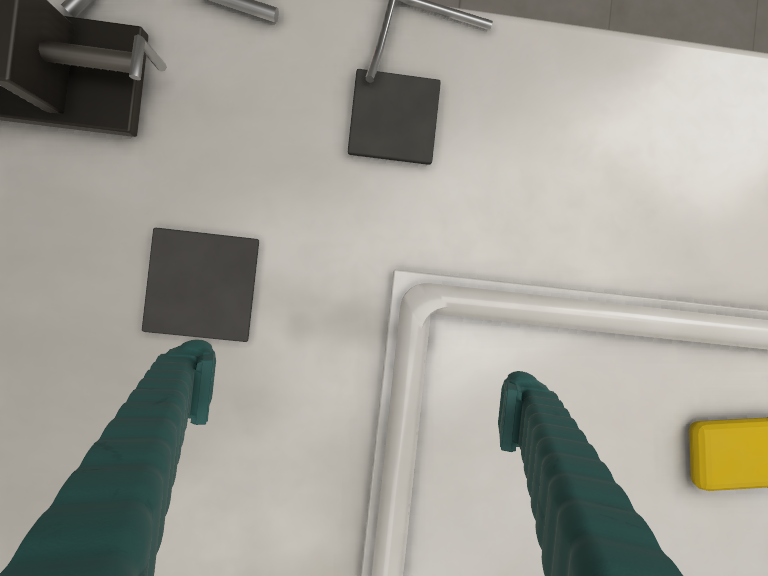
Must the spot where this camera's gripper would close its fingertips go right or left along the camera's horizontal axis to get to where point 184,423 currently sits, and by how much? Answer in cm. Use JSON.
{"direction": "left", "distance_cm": 7.6}

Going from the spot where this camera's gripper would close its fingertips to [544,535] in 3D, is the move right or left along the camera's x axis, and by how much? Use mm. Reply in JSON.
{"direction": "right", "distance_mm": 68}

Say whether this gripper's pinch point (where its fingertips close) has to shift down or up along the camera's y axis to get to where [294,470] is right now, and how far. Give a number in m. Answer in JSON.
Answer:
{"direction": "down", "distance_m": 0.143}

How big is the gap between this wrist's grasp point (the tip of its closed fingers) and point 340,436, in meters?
0.24

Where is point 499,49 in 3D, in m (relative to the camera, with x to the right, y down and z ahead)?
(0.139, -0.288, 0.517)

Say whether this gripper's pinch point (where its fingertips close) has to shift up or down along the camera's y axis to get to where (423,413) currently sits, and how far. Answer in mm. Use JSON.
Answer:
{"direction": "down", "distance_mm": 76}

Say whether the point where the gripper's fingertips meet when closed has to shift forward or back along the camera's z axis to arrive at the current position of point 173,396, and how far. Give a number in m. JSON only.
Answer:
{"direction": "back", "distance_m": 0.115}

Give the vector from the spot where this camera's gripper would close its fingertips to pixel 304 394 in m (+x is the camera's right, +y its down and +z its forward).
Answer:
(-0.076, 0.055, 0.207)

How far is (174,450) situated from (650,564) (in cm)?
13.8

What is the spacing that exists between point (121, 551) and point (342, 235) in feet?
1.44

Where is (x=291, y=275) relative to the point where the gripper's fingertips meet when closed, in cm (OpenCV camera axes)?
(-9.1, -8.4, 20.7)

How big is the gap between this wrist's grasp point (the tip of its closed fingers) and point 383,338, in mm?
213

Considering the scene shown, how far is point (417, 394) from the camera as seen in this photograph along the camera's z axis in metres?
0.48

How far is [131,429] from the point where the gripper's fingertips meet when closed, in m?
0.17

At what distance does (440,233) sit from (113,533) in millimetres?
458

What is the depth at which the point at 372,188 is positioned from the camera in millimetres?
507

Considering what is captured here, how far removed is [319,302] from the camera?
0.50 metres

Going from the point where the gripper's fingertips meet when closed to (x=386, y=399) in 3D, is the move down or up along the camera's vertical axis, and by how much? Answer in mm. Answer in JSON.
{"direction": "down", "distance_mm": 59}

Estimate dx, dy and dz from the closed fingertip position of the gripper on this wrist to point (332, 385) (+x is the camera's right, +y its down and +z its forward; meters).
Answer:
(-0.044, 0.044, 0.209)

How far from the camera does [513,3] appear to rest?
4.557 feet
